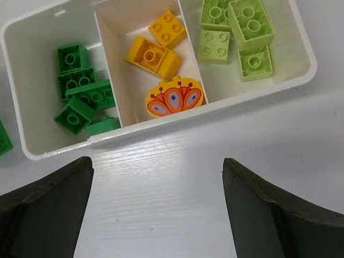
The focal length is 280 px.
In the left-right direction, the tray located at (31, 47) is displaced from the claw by 14.5 centimetres to the left.
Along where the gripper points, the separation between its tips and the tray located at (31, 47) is 18.0 centimetres.
